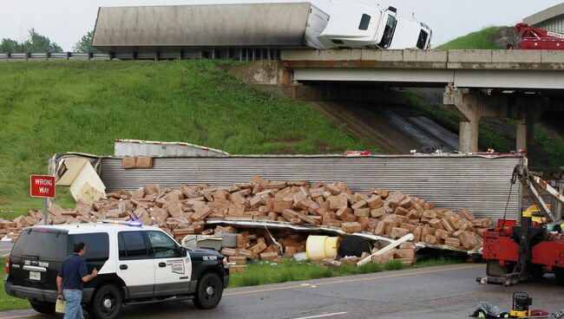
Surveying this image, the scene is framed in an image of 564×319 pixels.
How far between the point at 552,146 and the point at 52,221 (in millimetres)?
45718

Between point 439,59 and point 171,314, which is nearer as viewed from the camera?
point 171,314

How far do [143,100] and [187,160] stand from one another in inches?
972

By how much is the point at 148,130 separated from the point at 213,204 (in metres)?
25.0

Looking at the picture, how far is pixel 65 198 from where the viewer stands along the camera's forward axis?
3947 centimetres

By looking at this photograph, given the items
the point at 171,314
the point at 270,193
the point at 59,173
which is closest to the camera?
the point at 171,314

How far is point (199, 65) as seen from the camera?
201 feet

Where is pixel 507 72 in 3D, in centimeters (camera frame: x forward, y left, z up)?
(4875, -1196, 463)

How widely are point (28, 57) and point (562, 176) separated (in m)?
45.5

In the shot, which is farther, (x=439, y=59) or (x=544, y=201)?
(x=439, y=59)

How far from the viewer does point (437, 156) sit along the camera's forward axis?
27.5 m

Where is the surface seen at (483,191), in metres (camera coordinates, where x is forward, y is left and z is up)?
(26.31, -5.78, -0.91)

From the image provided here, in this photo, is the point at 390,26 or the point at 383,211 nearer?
the point at 383,211

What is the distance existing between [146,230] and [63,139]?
36010 mm

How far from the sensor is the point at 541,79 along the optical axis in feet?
158

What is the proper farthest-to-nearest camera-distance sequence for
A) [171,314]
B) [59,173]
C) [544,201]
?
1. [59,173]
2. [544,201]
3. [171,314]

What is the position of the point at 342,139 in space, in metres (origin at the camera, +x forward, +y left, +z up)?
(53.94, -3.54, 1.20)

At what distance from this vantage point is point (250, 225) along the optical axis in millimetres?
26719

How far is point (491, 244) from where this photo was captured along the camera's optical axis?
1970 centimetres

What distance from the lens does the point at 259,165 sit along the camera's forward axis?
31.0 meters

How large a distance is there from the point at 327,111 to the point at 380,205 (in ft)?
104

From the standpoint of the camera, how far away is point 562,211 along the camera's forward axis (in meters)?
22.8

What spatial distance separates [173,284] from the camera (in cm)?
1609
